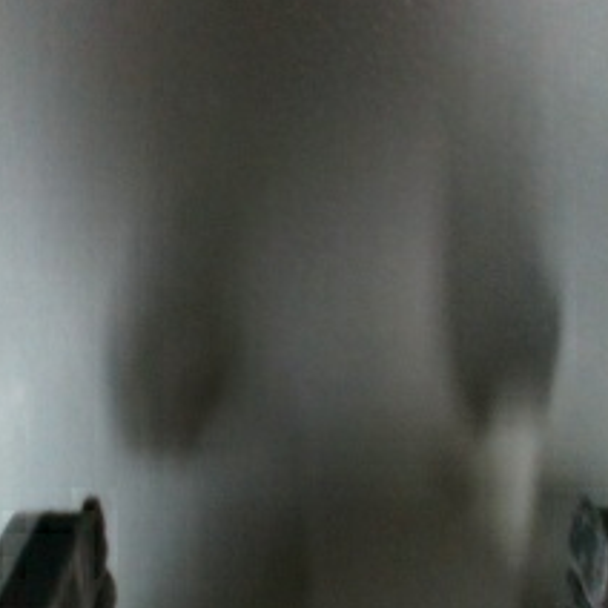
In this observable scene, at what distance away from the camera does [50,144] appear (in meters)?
0.078

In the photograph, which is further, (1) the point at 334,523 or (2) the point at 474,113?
(1) the point at 334,523

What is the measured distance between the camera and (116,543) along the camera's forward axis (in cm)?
9.8

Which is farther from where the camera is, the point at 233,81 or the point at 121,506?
the point at 121,506

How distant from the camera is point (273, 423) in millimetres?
92

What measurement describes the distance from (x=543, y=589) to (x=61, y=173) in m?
0.111

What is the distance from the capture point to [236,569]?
10.1cm

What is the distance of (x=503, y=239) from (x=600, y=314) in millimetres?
22

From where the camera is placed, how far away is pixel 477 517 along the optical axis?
0.322 feet

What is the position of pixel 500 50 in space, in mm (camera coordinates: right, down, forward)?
(33, -24, 75)

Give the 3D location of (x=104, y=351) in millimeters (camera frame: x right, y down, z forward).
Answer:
(-38, 5, 87)

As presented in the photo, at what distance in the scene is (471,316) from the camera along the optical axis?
8.7 centimetres

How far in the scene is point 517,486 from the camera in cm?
9.6

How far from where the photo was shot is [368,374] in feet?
0.293

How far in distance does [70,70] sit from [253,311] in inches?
1.50

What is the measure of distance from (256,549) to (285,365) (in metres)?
0.027

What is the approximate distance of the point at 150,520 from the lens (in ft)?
0.318

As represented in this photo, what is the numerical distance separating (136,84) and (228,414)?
39 millimetres

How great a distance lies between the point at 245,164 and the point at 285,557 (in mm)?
50

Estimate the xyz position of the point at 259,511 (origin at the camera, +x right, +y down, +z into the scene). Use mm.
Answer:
(-9, 25, 97)

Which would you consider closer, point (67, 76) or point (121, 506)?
point (67, 76)
